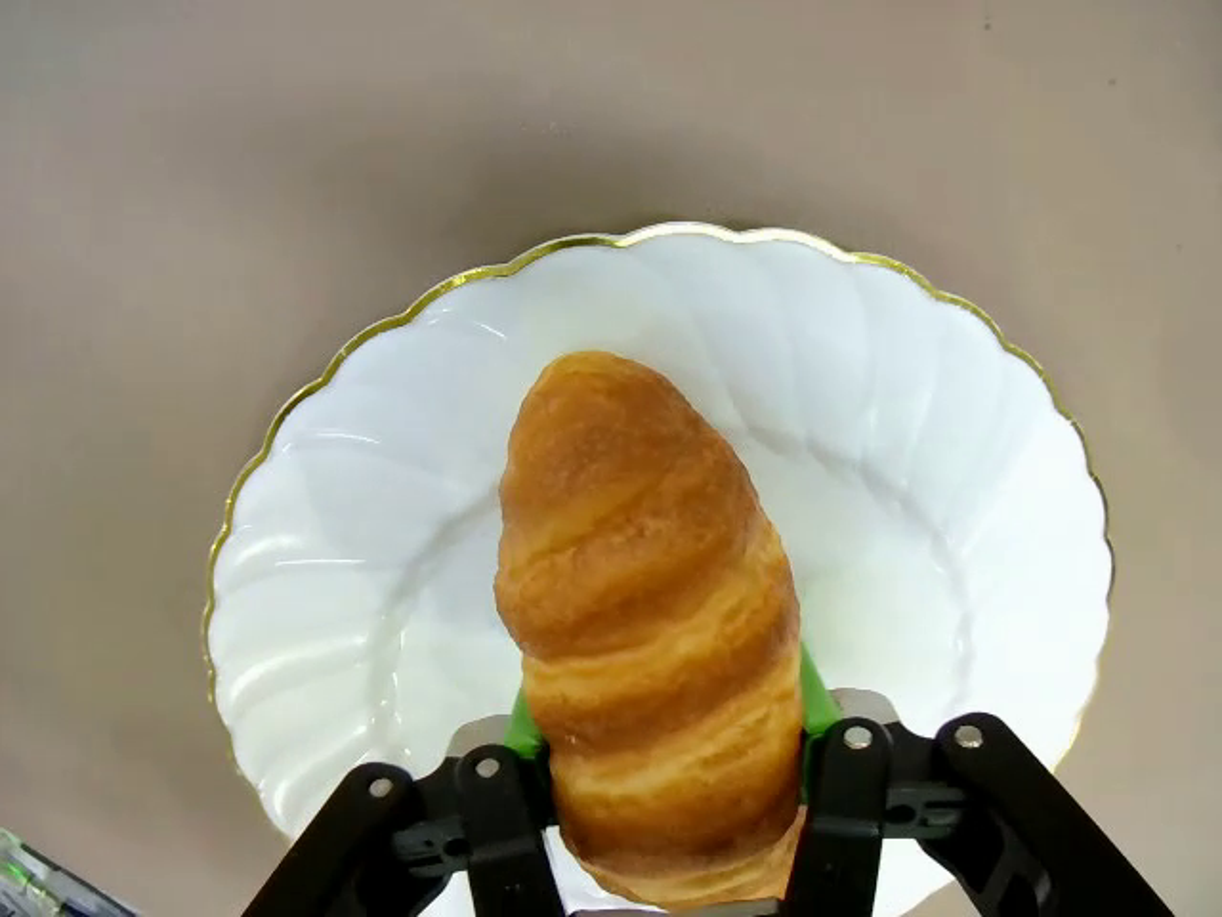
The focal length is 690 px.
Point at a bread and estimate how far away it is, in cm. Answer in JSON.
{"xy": [638, 610], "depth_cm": 10.2}
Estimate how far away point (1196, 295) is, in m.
0.131
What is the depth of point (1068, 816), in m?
0.073
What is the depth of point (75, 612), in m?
0.149
